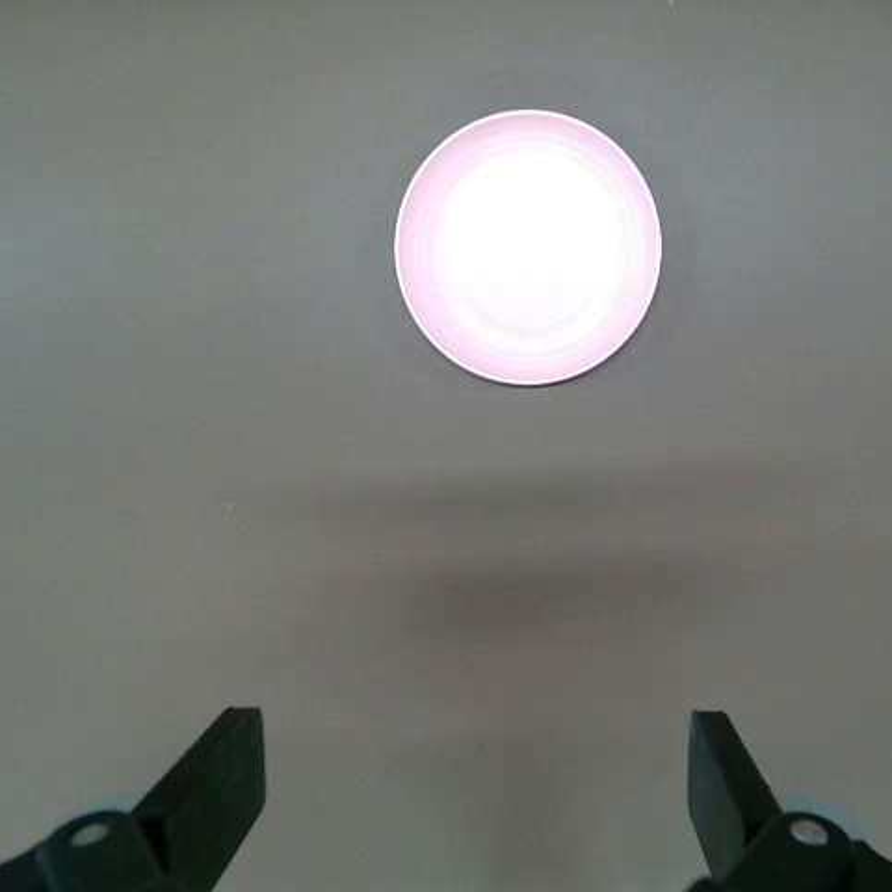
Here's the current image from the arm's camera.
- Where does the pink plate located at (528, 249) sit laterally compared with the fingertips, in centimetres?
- 1.3 cm to the right
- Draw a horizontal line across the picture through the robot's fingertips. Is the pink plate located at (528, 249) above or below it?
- above
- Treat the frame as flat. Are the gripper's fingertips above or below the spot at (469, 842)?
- above
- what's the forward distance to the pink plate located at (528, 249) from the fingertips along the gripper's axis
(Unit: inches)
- 15.9 in
